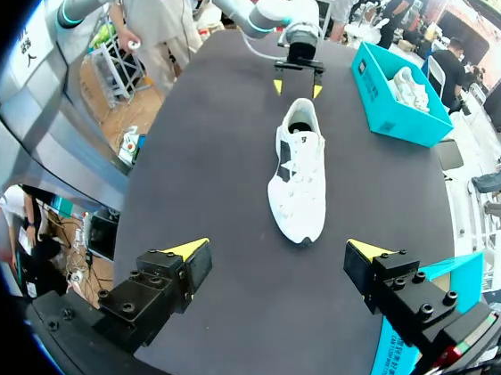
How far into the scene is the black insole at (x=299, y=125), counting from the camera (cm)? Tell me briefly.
Seen from the camera, the black insole at (x=299, y=125) lies at a depth of 40.8 cm.
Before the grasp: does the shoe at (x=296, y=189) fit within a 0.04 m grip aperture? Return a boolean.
false
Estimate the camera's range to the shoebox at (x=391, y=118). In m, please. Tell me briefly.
The shoebox at (x=391, y=118) appears at a camera distance of 0.442 m.
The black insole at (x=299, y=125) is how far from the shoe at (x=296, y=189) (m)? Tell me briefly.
The estimated distance from the black insole at (x=299, y=125) to the shoe at (x=296, y=189) is 0.158 m.
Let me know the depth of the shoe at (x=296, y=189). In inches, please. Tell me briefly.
The estimated depth of the shoe at (x=296, y=189) from the camera is 13.0 in.
